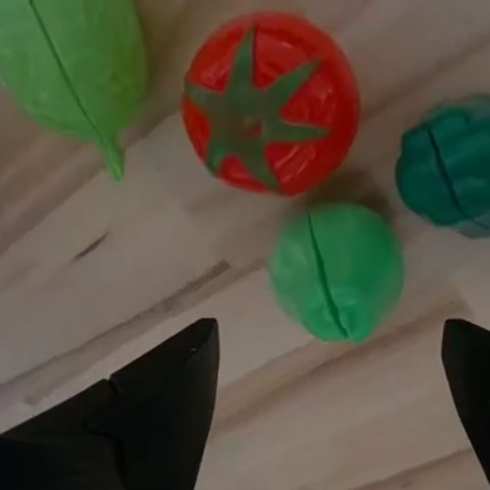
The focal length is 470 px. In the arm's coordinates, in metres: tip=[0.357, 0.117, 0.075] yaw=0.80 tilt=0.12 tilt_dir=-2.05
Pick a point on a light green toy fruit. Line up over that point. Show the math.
Light green toy fruit: at (337, 259)
Where the gripper would land: (338, 283)
Offset right in the picture ≈ -0.001 m
Offset up in the picture ≈ 0.005 m
Picture right, in the arm's axes = (cos(yaw), sin(yaw)) = (cos(0.80), sin(0.80)) = (0.697, 0.717)
Picture up, in the arm's axes = (-sin(yaw), cos(yaw)) = (-0.717, 0.697)
Move = offset right × picture right + offset up × picture up = -0.001 × (0.697, 0.717) + 0.005 × (-0.717, 0.697) = (-0.004, 0.003) m
Target = tip + move = (0.357, 0.117) + (-0.004, 0.003) = (0.353, 0.120) m
Length of the move = √((-0.004)² + 0.003²) = 0.005 m
Lined up already (within 0.02 m)? 0.005 < 0.02, so yes
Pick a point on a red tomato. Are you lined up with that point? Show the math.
Red tomato: at (269, 116)
Where the gripper would land: (338, 283)
Offset right in the picture ≈ -0.021 m
Offset up in the picture ≈ 0.048 m
Picture right, in the arm's axes = (cos(yaw), sin(yaw)) = (cos(0.80), sin(0.80)) = (0.697, 0.717)
Picture up, in the arm's axes = (-sin(yaw), cos(yaw)) = (-0.717, 0.697)
Move = offset right × picture right + offset up × picture up = -0.021 × (0.697, 0.717) + 0.048 × (-0.717, 0.697) = (-0.049, 0.018) m
Target = tip + move = (0.357, 0.117) + (-0.049, 0.018) = (0.308, 0.135) m
Length of the move = √((-0.049)² + 0.018²) = 0.052 m
Lined up (within 0.02 m)? 0.052 ≥ 0.02, so no
